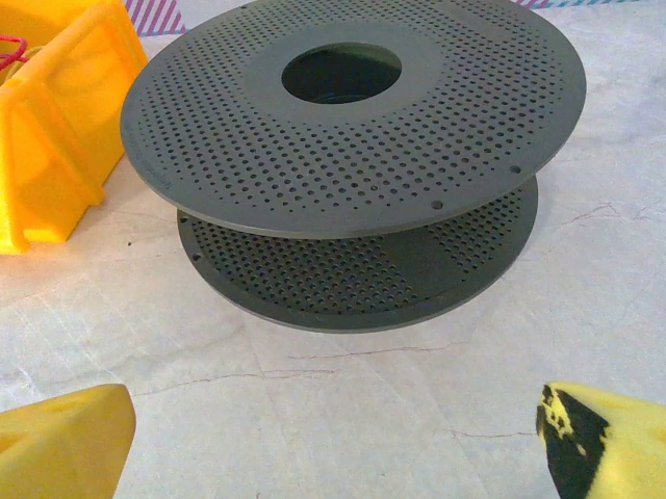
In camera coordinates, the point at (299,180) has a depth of 14 centimetres.
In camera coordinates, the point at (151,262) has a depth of 21 centimetres.
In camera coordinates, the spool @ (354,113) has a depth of 16 centimetres.
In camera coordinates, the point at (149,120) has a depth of 17 centimetres.
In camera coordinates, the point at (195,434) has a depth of 16 centimetres.
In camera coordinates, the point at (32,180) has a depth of 20 centimetres.
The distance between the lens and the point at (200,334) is 18 centimetres.
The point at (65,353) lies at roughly 18 centimetres from the camera.
